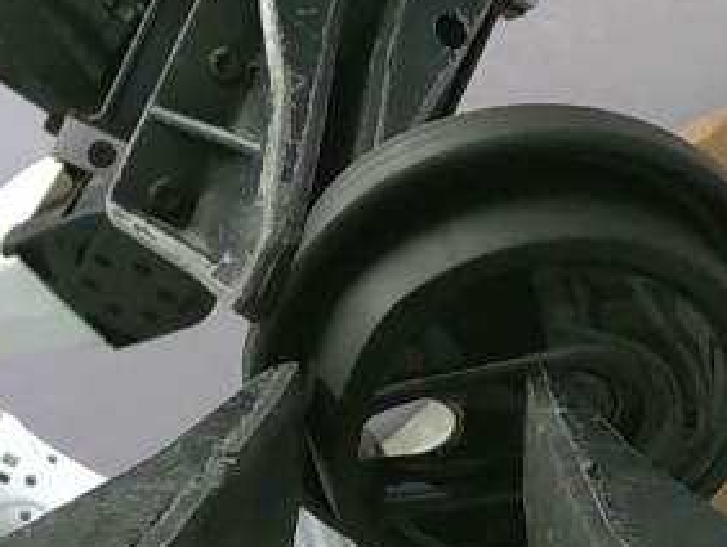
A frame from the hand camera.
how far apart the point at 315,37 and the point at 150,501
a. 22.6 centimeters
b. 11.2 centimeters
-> b
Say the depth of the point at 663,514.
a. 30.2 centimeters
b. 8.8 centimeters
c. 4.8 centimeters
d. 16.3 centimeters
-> b
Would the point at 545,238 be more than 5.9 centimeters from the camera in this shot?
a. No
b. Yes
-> b
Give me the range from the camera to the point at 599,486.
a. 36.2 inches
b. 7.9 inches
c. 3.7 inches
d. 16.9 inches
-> c
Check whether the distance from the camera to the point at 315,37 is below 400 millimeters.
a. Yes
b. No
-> a
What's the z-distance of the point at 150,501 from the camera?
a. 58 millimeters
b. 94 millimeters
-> b
